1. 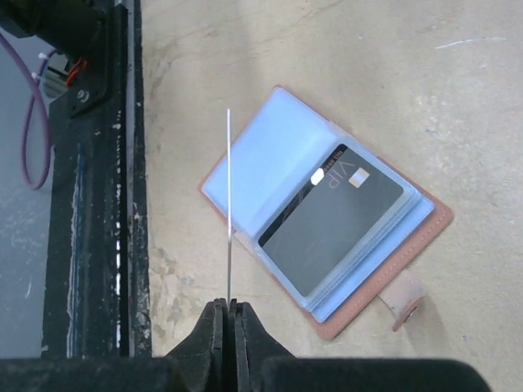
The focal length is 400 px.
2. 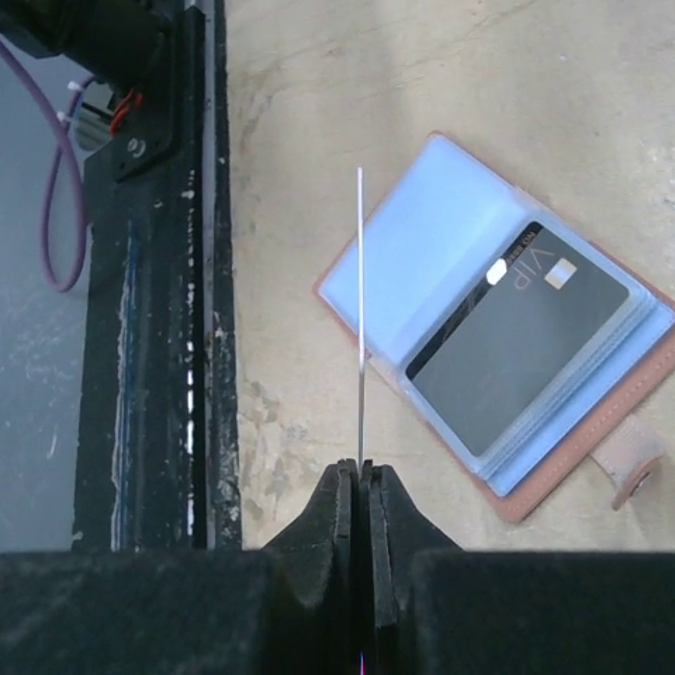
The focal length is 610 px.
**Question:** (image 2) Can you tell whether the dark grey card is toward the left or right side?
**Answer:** right

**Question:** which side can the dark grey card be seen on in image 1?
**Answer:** right

